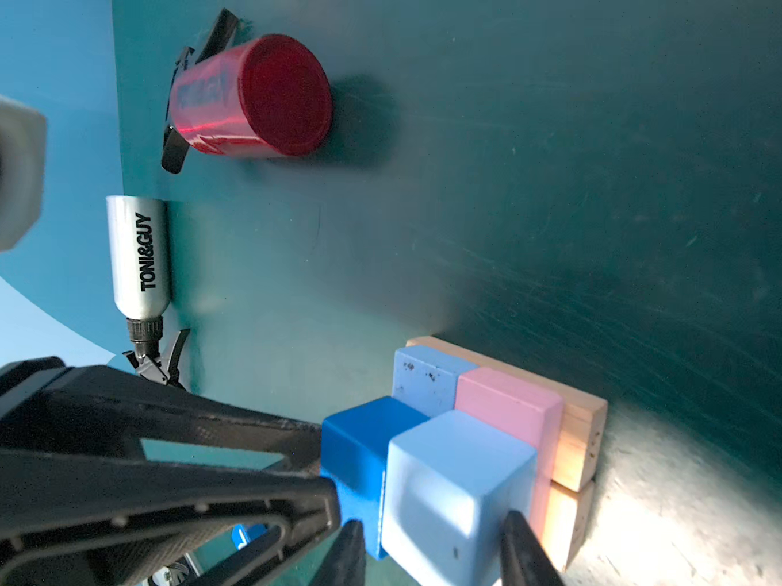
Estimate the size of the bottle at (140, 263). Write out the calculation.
Physical size ≈ 15.1 cm
Edges: (135, 196), (147, 356)
Size in pixels = √((147 − 135)² + (356 − 196)²) = 160 px
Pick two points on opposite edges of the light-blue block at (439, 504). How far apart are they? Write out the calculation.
Physical size ≈ 3.0 cm
Edges: (386, 479), (500, 534)
Size in pixels = √((500 − 386)² + (534 − 479)²) = 127 px
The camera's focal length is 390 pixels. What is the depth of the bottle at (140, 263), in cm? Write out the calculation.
Distance = focal length × physical size / size in pixels = 390 × 15.1 / 160 = 36.8 cm
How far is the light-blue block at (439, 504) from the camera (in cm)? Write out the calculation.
Distance = focal length × physical size / size in pixels = 390 × 3.0 / 127 = 9.2 cm
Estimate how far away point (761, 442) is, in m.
0.096
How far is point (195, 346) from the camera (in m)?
0.377
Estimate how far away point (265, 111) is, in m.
0.173
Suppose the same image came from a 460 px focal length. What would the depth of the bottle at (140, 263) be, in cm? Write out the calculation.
Distance = focal length × physical size / size in pixels = 460 × 15.1 / 160 = 43.4 cm
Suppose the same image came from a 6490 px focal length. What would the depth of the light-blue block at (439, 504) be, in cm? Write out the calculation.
Distance = focal length × physical size / size in pixels = 6490 × 3.0 / 127 = 153.3 cm
